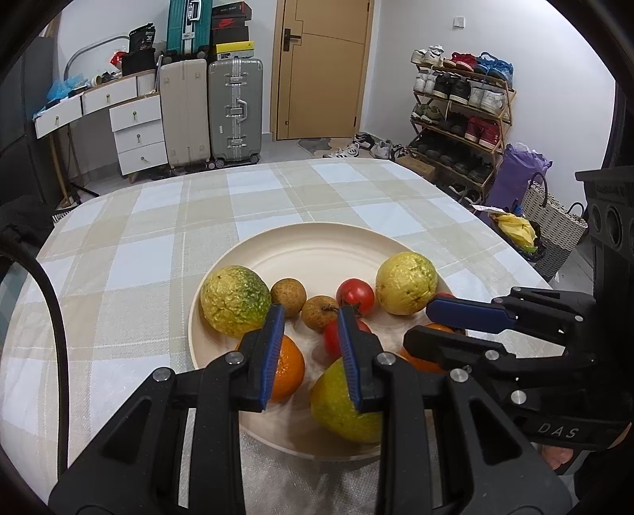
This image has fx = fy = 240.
What distance separates the point at x=470, y=263 from the camera in feet? Reply in plain English.
Close to 1.0 ft.
What distance is the point at x=421, y=123 from the camera at in feet? Reply in plain English.
Maybe 5.5 ft.
Tell me the distance between the point at x=470, y=263 and the point at x=371, y=250. Give it in feet. Reply in plain English.
Approximately 0.5 ft.
